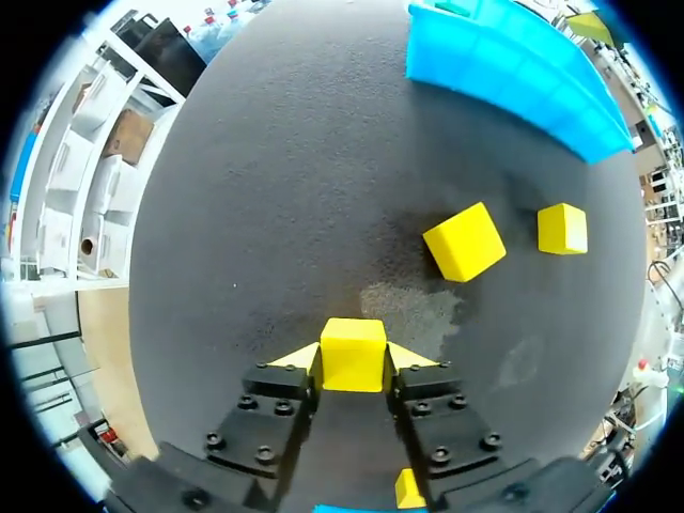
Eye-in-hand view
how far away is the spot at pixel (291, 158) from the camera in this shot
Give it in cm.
Measured from the camera, the spot at pixel (291, 158) is 13.3 cm away.
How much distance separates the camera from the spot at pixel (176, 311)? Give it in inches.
From where the picture was taken, the spot at pixel (176, 311) is about 5.3 in away.
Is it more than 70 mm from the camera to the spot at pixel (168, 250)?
yep
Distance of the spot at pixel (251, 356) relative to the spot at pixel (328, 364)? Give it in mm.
Measured point to point, the spot at pixel (328, 364) and the spot at pixel (251, 356) are 67 mm apart.
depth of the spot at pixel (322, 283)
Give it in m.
The camera is separated from the spot at pixel (322, 283) by 0.129 m.
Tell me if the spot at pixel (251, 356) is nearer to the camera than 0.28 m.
yep
